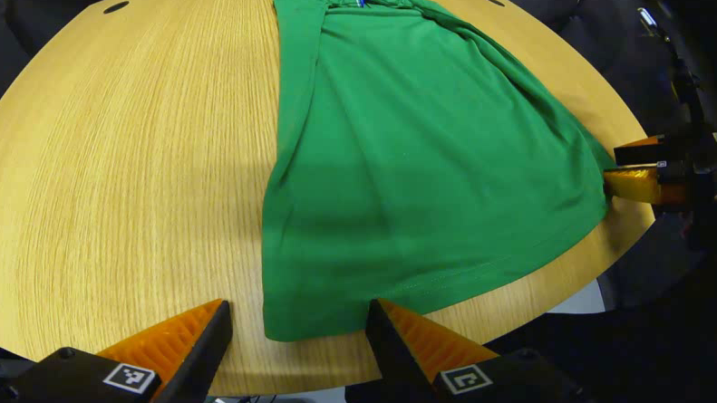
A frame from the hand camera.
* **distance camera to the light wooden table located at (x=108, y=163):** 13.4 cm.
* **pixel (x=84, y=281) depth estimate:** 9.9 cm.
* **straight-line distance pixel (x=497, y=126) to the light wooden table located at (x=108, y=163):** 28.0 cm.
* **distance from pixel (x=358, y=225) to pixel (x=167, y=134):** 13.7 cm.
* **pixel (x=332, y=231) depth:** 14.1 cm.
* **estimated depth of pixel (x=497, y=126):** 20.1 cm.
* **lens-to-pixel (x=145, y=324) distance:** 10.2 cm.
